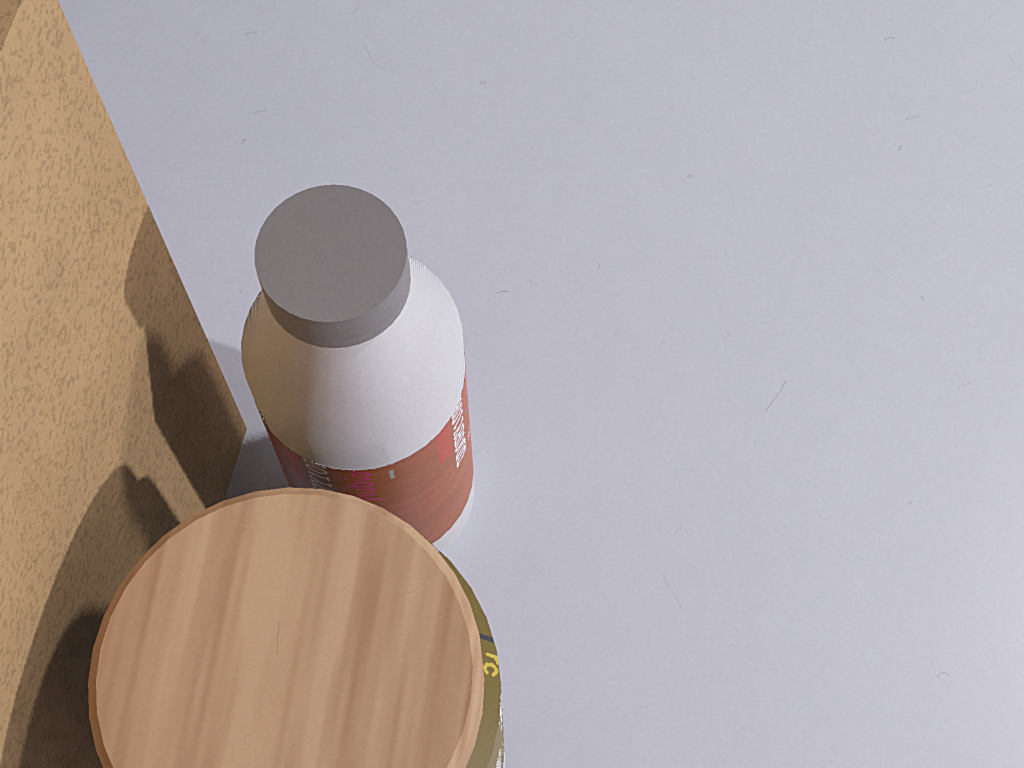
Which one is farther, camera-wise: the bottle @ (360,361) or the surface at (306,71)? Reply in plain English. Between the bottle @ (360,361) and the surface at (306,71), the greater distance from the camera belongs to the surface at (306,71).
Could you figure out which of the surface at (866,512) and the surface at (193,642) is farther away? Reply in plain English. Of the surface at (866,512) and the surface at (193,642), the one with the larger depth is the surface at (866,512).
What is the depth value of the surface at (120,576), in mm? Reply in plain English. Seen from the camera, the surface at (120,576) lies at a depth of 384 millimeters.
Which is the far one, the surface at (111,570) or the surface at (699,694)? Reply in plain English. Checking the surface at (111,570) against the surface at (699,694), the farther from the camera turns out to be the surface at (699,694).
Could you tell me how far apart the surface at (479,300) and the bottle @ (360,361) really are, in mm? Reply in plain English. Between the surface at (479,300) and the bottle @ (360,361), the distance is 149 millimeters.
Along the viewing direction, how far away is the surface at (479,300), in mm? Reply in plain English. From where the picture was taken, the surface at (479,300) is about 486 millimeters away.
